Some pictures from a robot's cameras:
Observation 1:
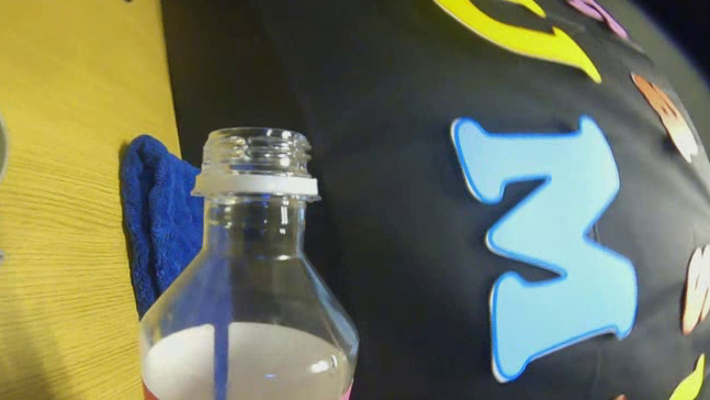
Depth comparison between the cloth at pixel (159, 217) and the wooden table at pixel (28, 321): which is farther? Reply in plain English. It would be the cloth.
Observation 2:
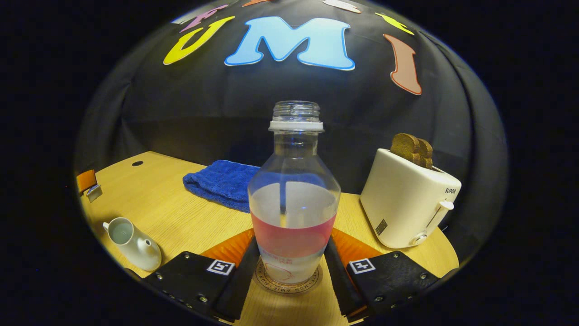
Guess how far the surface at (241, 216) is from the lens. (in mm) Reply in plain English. 231 millimetres, roughly.
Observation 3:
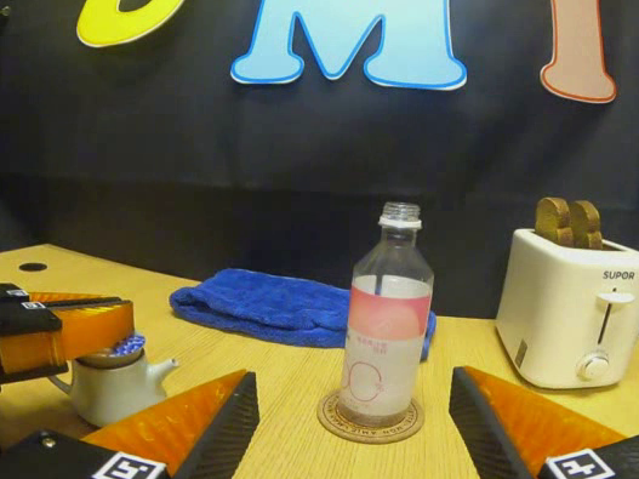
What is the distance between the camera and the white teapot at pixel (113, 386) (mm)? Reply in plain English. The depth is 210 millimetres.
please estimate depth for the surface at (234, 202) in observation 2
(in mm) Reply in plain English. 245 millimetres.
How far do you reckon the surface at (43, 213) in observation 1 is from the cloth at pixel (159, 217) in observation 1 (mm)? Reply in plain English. The distance is about 111 millimetres.
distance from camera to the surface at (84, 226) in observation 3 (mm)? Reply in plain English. Roughly 660 millimetres.
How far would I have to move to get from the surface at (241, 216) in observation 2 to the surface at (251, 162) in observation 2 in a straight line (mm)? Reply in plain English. ~197 millimetres
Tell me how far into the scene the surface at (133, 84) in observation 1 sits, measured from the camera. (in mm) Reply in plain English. The depth is 361 millimetres.
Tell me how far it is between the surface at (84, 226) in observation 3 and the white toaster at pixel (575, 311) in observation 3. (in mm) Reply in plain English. About 796 millimetres apart.
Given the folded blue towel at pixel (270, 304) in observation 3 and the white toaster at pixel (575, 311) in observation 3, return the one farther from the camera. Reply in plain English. The folded blue towel is further.
